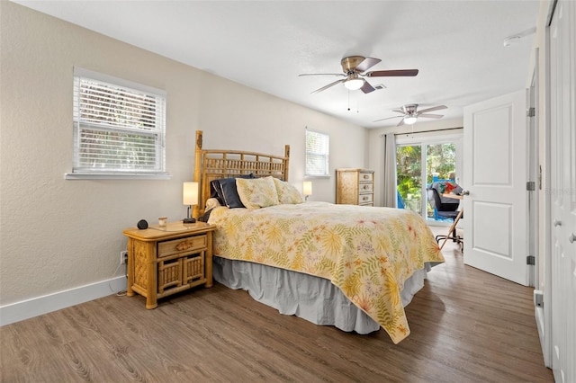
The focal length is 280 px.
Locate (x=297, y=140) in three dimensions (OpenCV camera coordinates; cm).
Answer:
(17, -93, 506)

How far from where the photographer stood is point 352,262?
6.56 ft

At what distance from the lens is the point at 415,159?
23.0 ft

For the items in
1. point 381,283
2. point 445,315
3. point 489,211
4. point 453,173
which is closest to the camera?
point 381,283

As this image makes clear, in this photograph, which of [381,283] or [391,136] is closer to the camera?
[381,283]

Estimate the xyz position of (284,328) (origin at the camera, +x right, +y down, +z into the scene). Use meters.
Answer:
(-0.02, 1.04, 2.10)

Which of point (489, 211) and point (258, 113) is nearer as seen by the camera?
point (489, 211)

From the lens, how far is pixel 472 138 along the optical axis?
3.55 meters

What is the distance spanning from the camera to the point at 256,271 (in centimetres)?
268

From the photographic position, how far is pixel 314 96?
4.53 m

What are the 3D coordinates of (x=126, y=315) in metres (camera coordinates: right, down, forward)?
(-1.33, 1.02, 2.29)

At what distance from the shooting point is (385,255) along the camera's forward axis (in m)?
2.00

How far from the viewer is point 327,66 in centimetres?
333

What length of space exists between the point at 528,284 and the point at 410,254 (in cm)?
157

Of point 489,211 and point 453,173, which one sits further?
point 453,173

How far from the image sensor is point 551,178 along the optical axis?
157 centimetres

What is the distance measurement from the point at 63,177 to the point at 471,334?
11.6 ft

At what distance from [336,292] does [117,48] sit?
3.11m

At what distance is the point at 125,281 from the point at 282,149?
296 centimetres

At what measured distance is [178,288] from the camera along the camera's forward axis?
2592mm

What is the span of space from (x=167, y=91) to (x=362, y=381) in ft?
10.8

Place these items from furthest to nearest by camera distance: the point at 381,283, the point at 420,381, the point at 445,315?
the point at 445,315 → the point at 381,283 → the point at 420,381

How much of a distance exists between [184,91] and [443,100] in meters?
4.15
